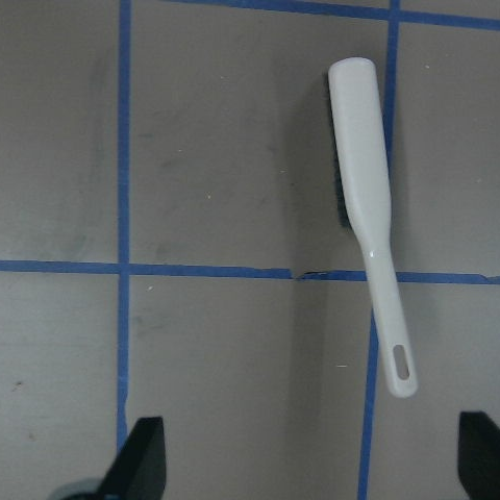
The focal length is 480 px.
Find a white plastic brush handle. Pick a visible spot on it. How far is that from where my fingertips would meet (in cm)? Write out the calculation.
Where the fingertips would meet: at (309, 427), depth ~ 16.0 cm
White plastic brush handle: at (352, 80), depth ~ 39.0 cm
Forward = object depth - fingertip depth = 39.0 - 16.0 = 23.0 cm
Right of the fingertips ~ 5.0 cm
Down from the fingertips ~ -19.5 cm
Distance = sqrt(forward**2 + right**2 + down**2) = sqrt(23.0**2 + 5.0**2 + (-19.5)**2) = 30.6 cm
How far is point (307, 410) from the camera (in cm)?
47.4
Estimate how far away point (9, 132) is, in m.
0.414
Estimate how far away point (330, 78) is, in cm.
39.4
